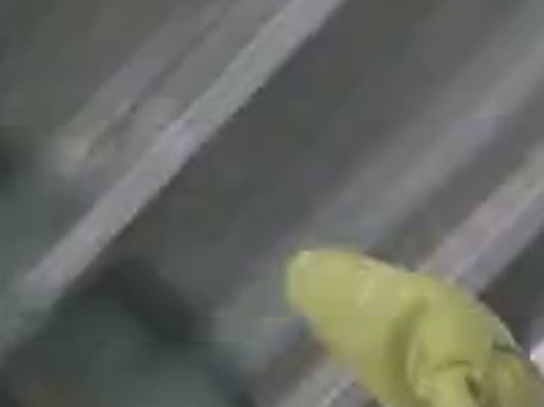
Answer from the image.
How far into the scene is the point at column 422, row 45, counting from the camera?
1.39 m
distance camera the point at column 15, row 159
1.46 m
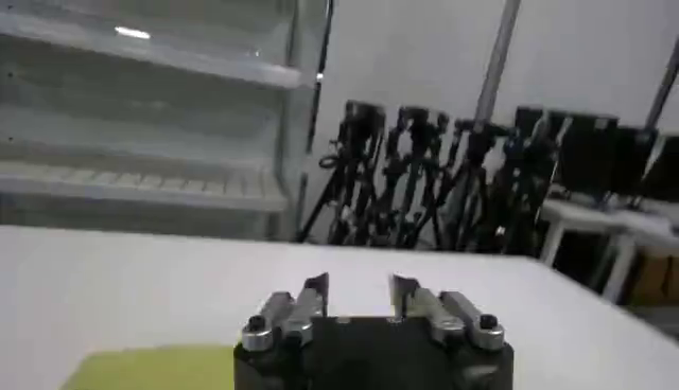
How far into the scene is the point at column 575, row 92, counting from the camera?
1.98 m
distance camera the point at column 629, row 69
2.03 m
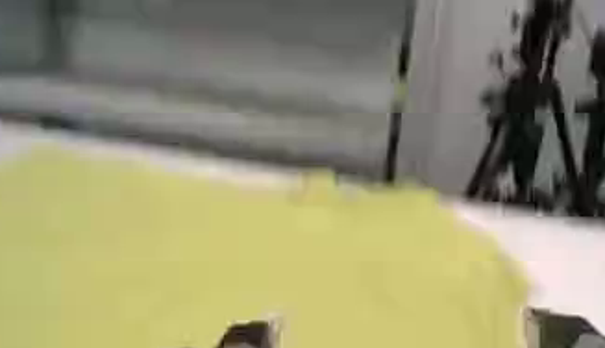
How far into the scene is the point at column 433, row 328, counting from the camera?
0.40 m
distance camera the point at column 602, row 41
1.12 m
